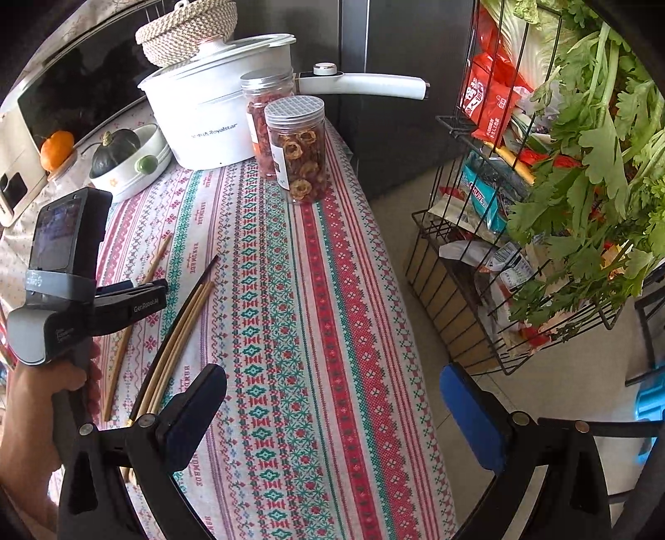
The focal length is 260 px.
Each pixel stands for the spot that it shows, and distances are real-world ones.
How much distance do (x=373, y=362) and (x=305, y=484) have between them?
112 millimetres

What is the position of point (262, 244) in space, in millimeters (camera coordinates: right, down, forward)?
(-77, -51, 262)

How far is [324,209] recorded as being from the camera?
0.283 meters

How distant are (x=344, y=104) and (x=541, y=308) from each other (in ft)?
1.641

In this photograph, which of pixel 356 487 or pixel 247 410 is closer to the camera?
pixel 356 487

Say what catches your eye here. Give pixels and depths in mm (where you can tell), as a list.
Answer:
- wire rack (455, 131)
- single chopstick (124, 337): 205 mm

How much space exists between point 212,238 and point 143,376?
0.559ft

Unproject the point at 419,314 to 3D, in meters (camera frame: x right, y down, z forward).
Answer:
(0.187, 0.048, 0.538)

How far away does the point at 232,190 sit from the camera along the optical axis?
0.301 m

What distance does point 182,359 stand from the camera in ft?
0.664

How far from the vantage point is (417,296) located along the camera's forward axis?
543mm

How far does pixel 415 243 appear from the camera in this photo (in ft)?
1.464

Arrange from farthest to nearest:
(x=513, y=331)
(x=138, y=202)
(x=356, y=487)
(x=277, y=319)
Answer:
1. (x=138, y=202)
2. (x=513, y=331)
3. (x=277, y=319)
4. (x=356, y=487)

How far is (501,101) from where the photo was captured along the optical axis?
15.2 cm

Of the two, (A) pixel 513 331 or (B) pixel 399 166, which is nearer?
(A) pixel 513 331

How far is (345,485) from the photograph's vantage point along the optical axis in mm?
151

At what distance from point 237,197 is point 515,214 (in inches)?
11.83

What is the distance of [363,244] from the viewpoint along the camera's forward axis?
25.7cm
